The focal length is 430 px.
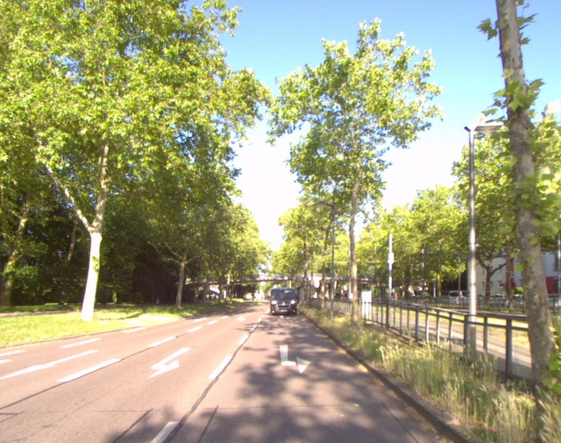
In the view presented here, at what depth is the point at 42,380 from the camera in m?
8.73

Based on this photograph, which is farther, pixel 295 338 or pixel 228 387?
pixel 295 338

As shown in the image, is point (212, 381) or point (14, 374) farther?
point (14, 374)

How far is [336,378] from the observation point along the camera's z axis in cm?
817

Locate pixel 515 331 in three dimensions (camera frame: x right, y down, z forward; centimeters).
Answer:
(889, 422, 1636)

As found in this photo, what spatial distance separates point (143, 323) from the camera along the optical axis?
24.8 metres

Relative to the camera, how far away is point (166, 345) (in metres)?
14.9

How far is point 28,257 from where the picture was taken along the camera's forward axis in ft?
122

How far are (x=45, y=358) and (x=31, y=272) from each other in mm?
26482

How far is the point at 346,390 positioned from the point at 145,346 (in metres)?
9.77

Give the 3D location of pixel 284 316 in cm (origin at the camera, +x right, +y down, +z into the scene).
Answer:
(17, 712, 3181)

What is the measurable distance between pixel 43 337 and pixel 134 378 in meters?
9.70

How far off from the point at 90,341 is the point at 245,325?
9.07 metres

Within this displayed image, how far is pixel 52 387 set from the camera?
8.05 metres

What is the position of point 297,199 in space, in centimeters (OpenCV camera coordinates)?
(95, -127, 2791)

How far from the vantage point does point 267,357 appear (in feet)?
37.4

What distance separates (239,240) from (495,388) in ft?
147

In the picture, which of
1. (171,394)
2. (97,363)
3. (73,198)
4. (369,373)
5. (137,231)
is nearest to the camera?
(171,394)

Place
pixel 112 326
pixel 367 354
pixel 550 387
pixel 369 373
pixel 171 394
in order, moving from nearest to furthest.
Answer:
1. pixel 550 387
2. pixel 171 394
3. pixel 369 373
4. pixel 367 354
5. pixel 112 326

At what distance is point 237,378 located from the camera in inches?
338

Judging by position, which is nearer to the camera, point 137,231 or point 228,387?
point 228,387

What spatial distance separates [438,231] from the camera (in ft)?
141

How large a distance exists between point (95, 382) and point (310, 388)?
4.59 metres
